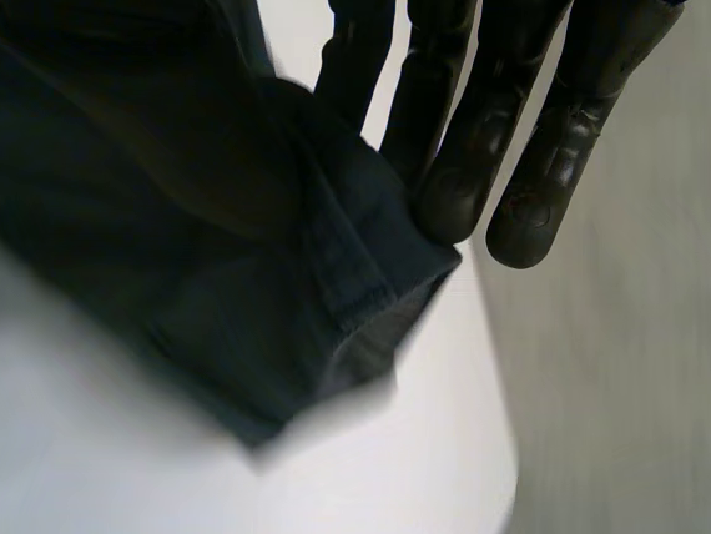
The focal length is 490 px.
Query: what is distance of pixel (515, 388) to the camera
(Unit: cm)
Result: 66.9 cm
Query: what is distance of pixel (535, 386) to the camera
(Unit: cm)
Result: 65.4 cm
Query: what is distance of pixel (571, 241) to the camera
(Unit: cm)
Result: 60.8 cm
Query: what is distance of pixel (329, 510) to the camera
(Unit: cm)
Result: 33.5 cm
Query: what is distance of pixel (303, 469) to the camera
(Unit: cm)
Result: 31.9 cm
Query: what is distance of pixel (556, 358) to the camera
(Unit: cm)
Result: 63.6 cm
